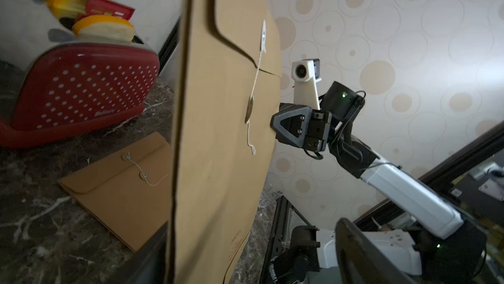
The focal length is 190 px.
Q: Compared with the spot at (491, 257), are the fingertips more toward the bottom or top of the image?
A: The fingertips are closer to the top edge than the spot at (491, 257).
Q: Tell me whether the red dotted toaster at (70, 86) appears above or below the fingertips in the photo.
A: The red dotted toaster at (70, 86) appears above the fingertips in the photo.
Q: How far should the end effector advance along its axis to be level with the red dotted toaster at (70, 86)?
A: About 229 mm, forward only.
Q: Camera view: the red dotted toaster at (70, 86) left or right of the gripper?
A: For the red dotted toaster at (70, 86), it's left.
